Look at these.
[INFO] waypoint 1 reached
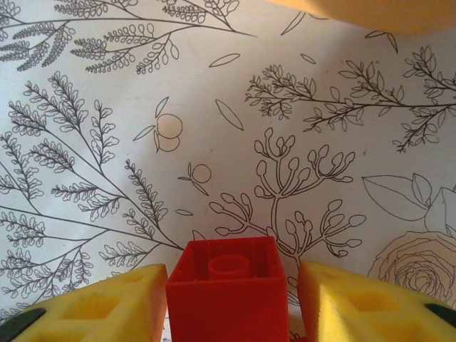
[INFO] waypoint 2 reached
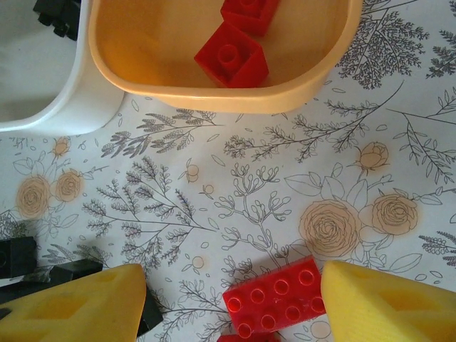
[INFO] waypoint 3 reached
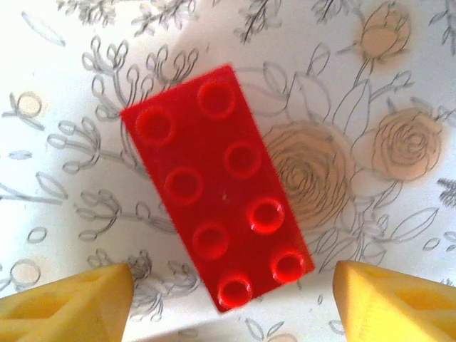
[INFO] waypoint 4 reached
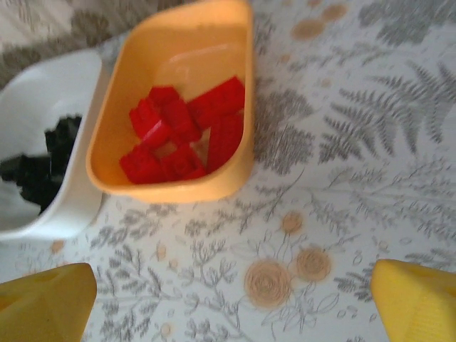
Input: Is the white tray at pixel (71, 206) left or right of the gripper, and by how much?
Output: 0.155 m to the left
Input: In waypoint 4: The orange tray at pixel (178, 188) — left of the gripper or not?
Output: Yes
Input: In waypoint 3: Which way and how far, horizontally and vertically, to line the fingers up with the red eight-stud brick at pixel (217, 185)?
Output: 0.004 m to the left; 0.038 m up
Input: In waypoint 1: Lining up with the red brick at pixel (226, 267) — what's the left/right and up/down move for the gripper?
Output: 0.002 m to the left; 0.007 m up
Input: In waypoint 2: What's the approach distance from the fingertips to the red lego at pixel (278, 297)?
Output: ~0.051 m
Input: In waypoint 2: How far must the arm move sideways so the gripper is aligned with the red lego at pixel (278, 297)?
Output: 0.029 m to the right
